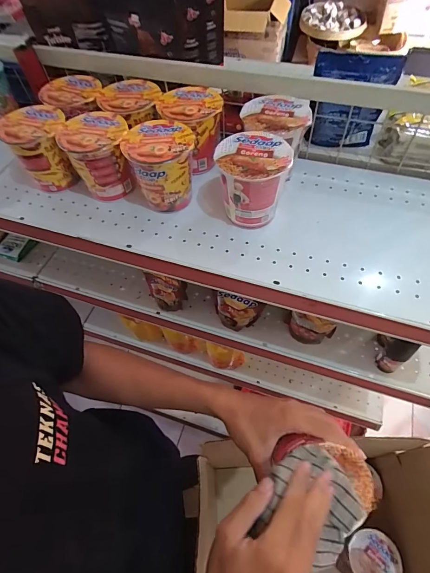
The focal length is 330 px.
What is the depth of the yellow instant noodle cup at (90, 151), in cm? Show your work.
Edges: (99, 111), (99, 200)
Actual size ~ 14.7 cm
Apparent size = 200 - 111 = 89 px
Depth = focal length * actual size / apparent size = 330 * 14.7 / 89 = 54.5 cm
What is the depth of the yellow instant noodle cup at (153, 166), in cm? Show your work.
Edges: (157, 119), (157, 211)
Actual size ~ 14.8 cm
Apparent size = 211 - 119 = 92 px
Depth = focal length * actual size / apparent size = 330 * 14.8 / 92 = 53.1 cm
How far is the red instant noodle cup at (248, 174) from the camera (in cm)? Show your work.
Edges: (253, 131), (253, 228)
Actual size ~ 14.8 cm
Apparent size = 228 - 131 = 97 px
Depth = focal length * actual size / apparent size = 330 * 14.8 / 97 = 50.4 cm
